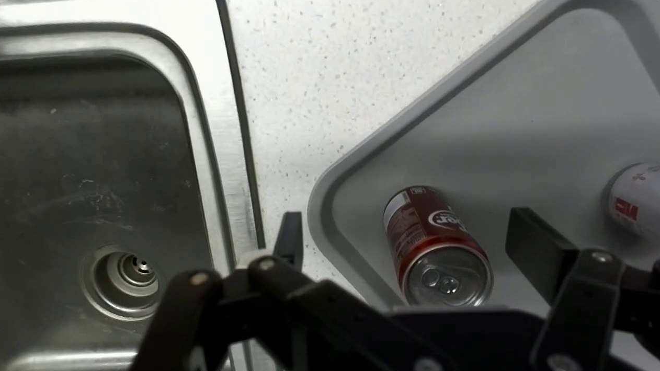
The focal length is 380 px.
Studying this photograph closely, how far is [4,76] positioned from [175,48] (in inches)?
10.28

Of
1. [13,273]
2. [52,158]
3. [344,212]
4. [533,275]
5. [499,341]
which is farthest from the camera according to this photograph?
[13,273]

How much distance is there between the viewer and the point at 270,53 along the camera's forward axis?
0.953 feet

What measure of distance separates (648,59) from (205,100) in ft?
1.101

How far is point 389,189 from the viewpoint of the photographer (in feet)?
1.056

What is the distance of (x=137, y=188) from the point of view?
0.470 metres

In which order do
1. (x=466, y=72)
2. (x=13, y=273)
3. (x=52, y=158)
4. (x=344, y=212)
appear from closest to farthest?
(x=466, y=72) → (x=344, y=212) → (x=52, y=158) → (x=13, y=273)

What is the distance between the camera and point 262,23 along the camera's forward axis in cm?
28.4

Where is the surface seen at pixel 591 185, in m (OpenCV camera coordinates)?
(0.219, 0.000, 0.317)

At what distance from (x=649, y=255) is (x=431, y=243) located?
0.824 feet

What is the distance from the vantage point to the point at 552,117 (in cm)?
30.0

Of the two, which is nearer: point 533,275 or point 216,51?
point 533,275

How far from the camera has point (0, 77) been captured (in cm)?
41.3

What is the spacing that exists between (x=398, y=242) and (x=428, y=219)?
25 millimetres

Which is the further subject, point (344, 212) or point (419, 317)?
point (344, 212)

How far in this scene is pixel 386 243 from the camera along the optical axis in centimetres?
33.8

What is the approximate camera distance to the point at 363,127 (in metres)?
0.308

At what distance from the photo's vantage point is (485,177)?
317 millimetres

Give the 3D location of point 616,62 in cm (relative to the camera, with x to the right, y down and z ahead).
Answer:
(21.6, -9.3, 28.5)

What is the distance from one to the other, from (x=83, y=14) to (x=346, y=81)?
0.200m

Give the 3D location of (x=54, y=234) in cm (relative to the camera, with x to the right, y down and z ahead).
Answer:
(-35.4, 6.3, 49.5)

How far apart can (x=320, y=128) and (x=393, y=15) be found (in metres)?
0.100
